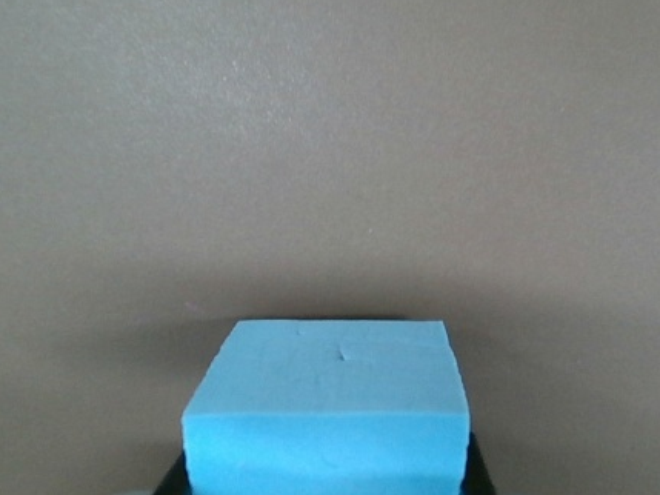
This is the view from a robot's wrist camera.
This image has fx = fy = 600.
viewer distance to the spot at pixel (479, 383) (m): 0.18
Euclidean distance the spot at pixel (636, 448) to the spot at pixel (268, 42) (m): 0.17
the spot at pixel (636, 448) depth (m): 0.18
3D dist the spot at pixel (65, 259) to the spot at pixel (270, 254) (m): 0.06
estimated depth of the spot at pixel (65, 259) (m): 0.18
depth to the spot at pixel (270, 254) (m): 0.18
